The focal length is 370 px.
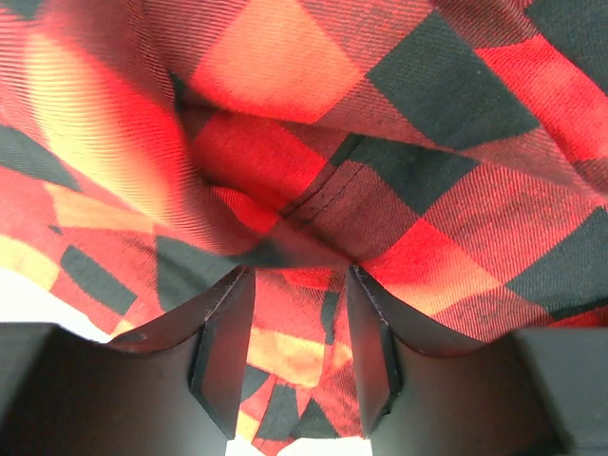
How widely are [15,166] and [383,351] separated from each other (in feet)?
0.506

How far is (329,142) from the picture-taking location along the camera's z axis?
0.414 feet

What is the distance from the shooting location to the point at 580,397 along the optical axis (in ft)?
0.101

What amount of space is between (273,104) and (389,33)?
0.038m

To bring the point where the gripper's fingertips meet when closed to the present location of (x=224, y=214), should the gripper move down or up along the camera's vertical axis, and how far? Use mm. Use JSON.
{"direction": "up", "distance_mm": 23}

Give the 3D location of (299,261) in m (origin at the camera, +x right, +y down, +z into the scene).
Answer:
(-0.002, 0.014, 0.150)

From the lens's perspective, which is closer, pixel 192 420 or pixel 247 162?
pixel 192 420

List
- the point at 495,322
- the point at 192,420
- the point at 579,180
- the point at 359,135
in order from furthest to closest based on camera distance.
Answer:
the point at 495,322 > the point at 359,135 > the point at 579,180 > the point at 192,420

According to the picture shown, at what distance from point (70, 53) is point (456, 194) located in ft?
0.385

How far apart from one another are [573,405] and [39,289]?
243mm

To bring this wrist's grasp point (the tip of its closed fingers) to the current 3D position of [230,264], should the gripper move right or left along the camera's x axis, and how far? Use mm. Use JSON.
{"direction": "left", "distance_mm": 30}

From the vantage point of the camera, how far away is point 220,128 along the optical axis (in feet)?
0.418

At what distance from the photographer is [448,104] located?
0.315 ft

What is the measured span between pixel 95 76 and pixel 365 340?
9.7 cm

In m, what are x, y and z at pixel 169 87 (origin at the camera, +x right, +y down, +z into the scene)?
(-0.041, -0.042, 0.112)

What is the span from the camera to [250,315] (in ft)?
0.447

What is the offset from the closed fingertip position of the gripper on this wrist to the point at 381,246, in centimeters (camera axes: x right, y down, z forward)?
(3.1, -1.1, -0.9)

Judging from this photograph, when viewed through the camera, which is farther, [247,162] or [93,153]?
[247,162]

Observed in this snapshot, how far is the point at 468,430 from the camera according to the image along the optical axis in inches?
1.84

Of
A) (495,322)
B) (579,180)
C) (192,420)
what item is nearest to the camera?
(192,420)

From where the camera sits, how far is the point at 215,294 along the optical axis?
106mm

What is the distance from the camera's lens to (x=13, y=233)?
16.9 centimetres

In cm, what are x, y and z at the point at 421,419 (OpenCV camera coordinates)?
(1.9, 3.2, 6.1)

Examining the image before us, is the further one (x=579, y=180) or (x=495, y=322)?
(x=495, y=322)

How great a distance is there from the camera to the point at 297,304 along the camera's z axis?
0.169 metres

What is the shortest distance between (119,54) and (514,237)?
0.435ft

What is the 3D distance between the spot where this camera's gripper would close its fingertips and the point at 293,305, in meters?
0.027
